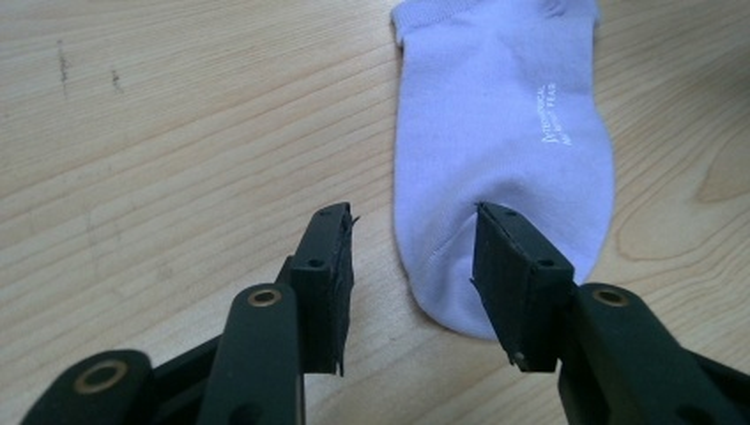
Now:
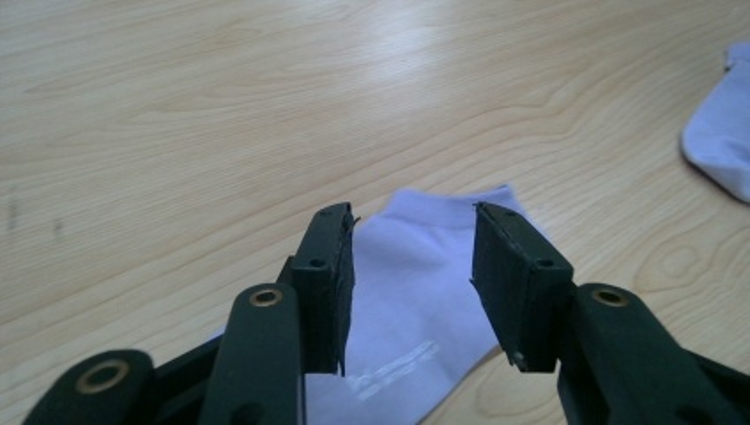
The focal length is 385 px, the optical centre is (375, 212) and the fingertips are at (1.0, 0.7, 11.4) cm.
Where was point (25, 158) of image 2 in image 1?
[68, 13]
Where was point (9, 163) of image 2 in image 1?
[51, 18]
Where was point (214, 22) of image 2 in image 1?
out of view
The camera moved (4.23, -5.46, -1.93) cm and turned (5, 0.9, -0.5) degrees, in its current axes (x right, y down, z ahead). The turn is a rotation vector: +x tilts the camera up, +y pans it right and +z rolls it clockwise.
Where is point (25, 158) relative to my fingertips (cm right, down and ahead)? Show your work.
In image 1: (68, 13)
Lens distortion: small
With the camera's turn undone = (68, 13) rotated by (-5, -0.9, 0.5) degrees = (72, 49)
Parallax in y = 49 - 158 = -109 px
Pixels from centre = 49 - 212 = -163 px
Depth = (focal length · move down - pixels from centre · move ahead) / parallax = (385 · (-5.46) - (-163) · (-1.93)) / (-109) = (-2102.1 - 314.59) / (-109) = -2416.69 / (-109) = 22.2 cm
Right of the camera ≈ -20.4 cm
Down from the camera ≈ -3.2 cm
From the fingertips = (right, down, depth) - fingertips = (-20.4, -3.2, 22.2) - (1.0, 0.7, 11.4) = (-21.4, -3.9, 10.8) cm
Would closing now pinch that exact spot? no
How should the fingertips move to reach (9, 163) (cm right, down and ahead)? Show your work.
In image 1: (51, 18)
Lens distortion: small
With the camera's turn undone = (51, 18) rotated by (-5, -0.9, 0.5) degrees = (55, 54)
Parallax in y = 54 - 163 = -109 px
Pixels from centre = 54 - 212 = -158 px
Depth = (focal length · move down - pixels from centre · move ahead) / parallax = (385 · (-5.46) - (-158) · (-1.93)) / (-109) = (-2102.1 - 304.94) / (-109) = -2407.04 / (-109) = 22.1 cm
Right of the camera ≈ -21.2 cm
Down from the camera ≈ -2.8 cm
From the fingertips = (right, down, depth) - fingertips = (-21.2, -2.8, 22.1) - (1.0, 0.7, 11.4) = (-22.2, -3.5, 10.7) cm
Would closing now pinch that exact spot? no
